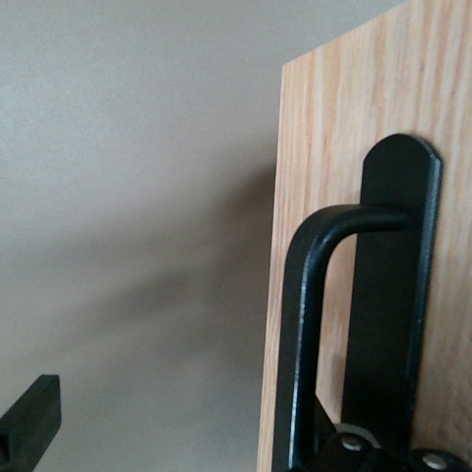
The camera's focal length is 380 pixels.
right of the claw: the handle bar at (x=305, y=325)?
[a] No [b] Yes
[b]
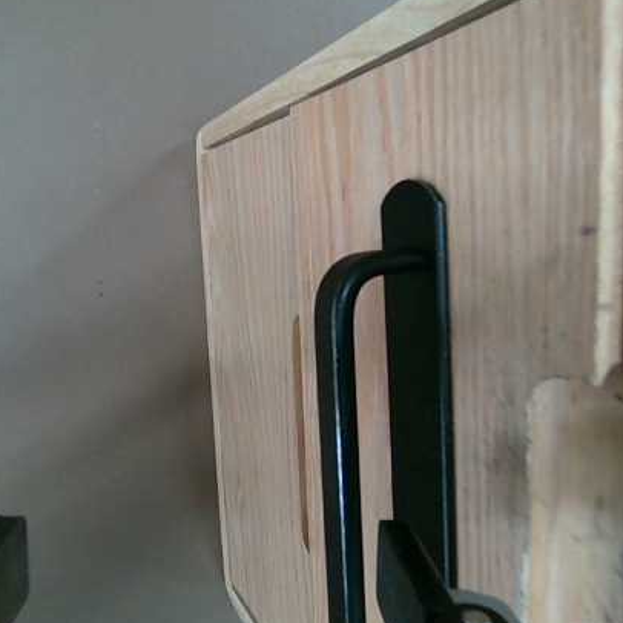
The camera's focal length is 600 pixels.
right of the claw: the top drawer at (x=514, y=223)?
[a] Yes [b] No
[a]
